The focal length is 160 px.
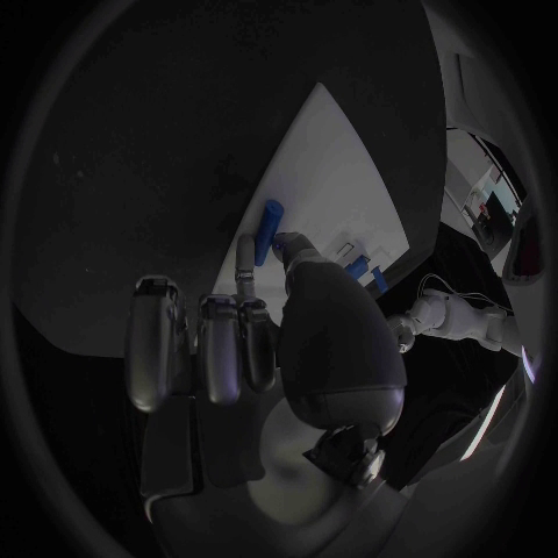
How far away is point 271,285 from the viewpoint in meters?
0.204

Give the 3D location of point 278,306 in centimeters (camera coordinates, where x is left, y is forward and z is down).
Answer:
(-0.6, 24.8, 3.6)

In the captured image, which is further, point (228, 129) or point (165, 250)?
point (165, 250)

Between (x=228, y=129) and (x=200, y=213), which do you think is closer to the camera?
(x=228, y=129)

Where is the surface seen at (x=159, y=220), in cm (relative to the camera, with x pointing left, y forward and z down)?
(8.8, 9.6, -3.6)

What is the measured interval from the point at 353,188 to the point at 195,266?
0.164m

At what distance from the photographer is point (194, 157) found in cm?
7.5

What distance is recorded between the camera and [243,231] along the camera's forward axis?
12.9cm

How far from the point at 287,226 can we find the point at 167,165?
102 mm

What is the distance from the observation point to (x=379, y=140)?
8.9cm

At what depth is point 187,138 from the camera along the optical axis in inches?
2.60

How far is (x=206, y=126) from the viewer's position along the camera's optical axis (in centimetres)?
6.5

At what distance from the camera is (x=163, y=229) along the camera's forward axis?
10.3 centimetres

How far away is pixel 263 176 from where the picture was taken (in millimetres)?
99

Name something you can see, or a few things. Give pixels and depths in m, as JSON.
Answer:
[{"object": "small blue peg", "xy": [271, 216], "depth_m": 0.107}]

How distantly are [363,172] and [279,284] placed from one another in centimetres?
14.5

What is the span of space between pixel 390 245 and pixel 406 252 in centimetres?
14.4

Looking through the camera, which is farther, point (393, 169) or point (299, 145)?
point (393, 169)
